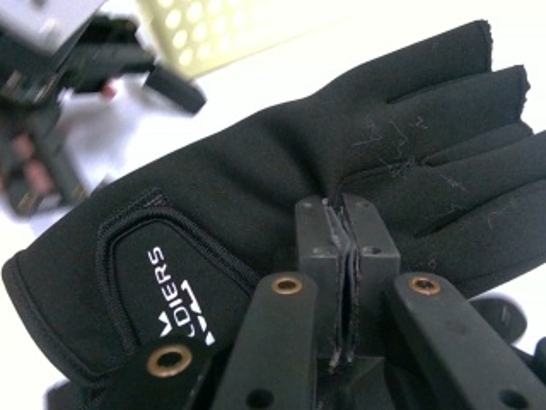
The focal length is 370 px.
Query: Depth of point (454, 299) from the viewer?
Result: 6.5 centimeters
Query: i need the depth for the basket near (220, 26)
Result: 27.5 centimeters
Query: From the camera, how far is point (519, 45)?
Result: 29.0 centimeters
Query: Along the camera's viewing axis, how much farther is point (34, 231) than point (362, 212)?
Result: 14.9 centimeters
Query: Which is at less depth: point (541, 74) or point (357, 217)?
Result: Point (357, 217)
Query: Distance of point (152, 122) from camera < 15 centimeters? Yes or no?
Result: No
